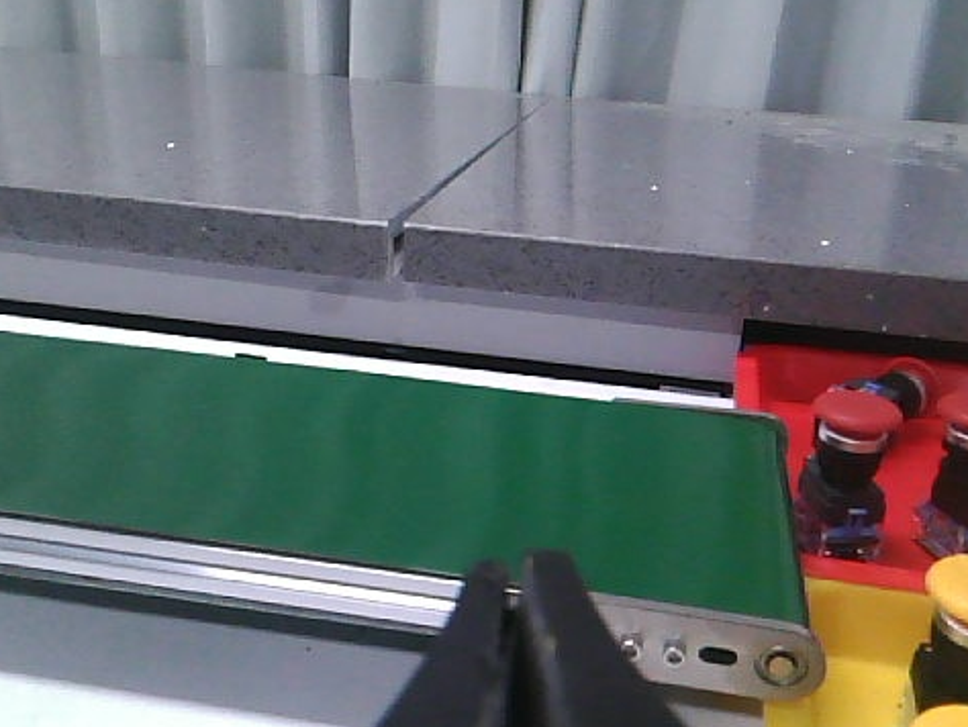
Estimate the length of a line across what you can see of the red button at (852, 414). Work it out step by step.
Physical span ≈ 3.6 cm
Edges: (815, 414), (899, 414)
Span in pixels = 899 - 815 = 84 px
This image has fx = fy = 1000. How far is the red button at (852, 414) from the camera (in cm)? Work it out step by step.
Distance from the camera = focal length · physical span / span in pixels = 1000 · 3.6 / 84 = 42.9 cm
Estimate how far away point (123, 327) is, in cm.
71.3
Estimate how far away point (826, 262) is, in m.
0.596
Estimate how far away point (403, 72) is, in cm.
127.0
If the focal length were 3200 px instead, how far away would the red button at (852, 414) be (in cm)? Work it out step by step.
Distance from the camera = focal length · physical span / span in pixels = 3200 · 3.6 / 84 = 137.1 cm
